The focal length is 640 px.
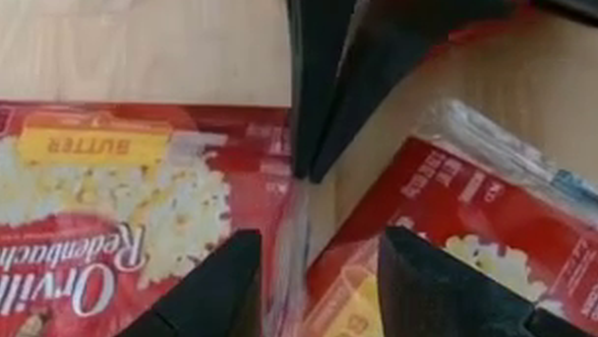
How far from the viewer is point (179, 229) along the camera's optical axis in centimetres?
20.8

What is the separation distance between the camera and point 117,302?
0.199m

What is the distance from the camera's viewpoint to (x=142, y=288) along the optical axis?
200mm

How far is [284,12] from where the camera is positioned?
266 mm

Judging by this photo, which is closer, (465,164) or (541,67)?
(465,164)

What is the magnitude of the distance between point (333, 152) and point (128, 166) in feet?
0.250

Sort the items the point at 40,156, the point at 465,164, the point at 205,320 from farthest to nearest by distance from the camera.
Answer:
the point at 40,156 > the point at 465,164 > the point at 205,320

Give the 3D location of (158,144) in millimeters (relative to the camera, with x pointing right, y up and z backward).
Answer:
(-51, 9, -227)

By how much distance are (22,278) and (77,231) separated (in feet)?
0.078

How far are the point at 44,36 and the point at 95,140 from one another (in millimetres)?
77

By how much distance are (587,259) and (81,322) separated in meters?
0.154

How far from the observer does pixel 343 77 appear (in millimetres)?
195

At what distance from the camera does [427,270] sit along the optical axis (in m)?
0.088

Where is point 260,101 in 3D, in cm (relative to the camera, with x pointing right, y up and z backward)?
(-1.5, 2.6, -24.7)

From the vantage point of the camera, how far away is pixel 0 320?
0.668 ft

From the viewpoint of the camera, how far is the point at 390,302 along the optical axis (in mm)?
100

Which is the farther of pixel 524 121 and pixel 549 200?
pixel 524 121

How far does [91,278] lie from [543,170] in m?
0.153

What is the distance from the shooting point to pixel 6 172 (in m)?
0.235

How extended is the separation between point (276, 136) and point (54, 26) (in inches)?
5.17

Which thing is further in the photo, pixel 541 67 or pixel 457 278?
pixel 541 67

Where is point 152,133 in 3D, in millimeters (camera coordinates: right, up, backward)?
(-54, 13, -230)

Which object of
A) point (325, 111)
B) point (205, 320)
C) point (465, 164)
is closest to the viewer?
point (205, 320)
